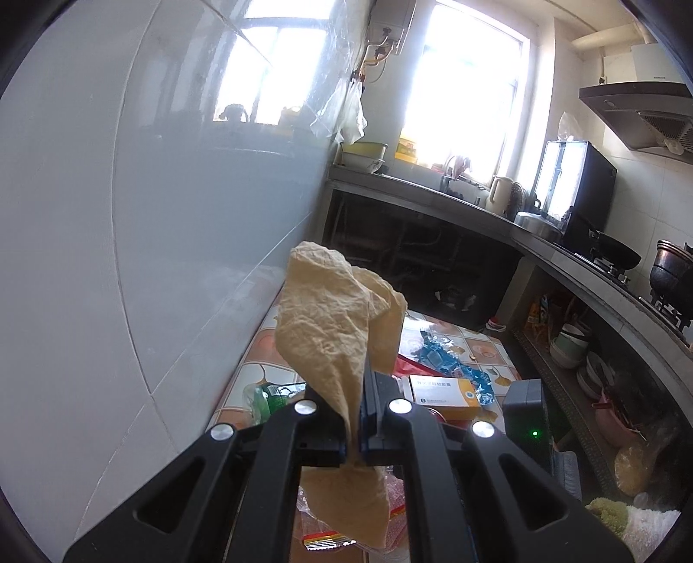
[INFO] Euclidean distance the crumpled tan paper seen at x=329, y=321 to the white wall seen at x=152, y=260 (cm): 14.6
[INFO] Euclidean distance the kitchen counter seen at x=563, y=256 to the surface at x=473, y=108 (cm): 122.4
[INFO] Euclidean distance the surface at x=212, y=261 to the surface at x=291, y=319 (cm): 20.1
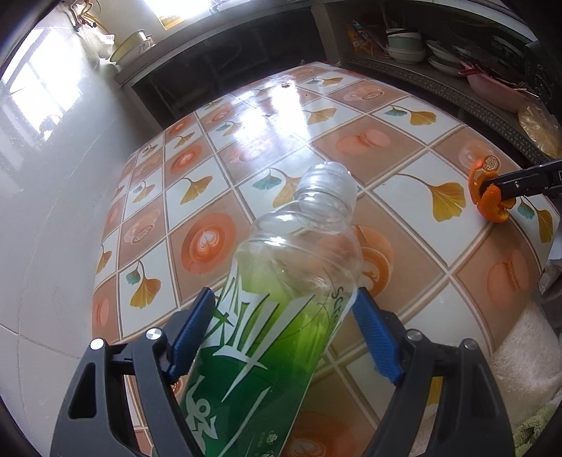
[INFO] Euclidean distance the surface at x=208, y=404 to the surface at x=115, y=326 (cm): 20.4
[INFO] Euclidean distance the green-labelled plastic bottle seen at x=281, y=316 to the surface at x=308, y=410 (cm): 8.1
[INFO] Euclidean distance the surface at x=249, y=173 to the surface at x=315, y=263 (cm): 17.1
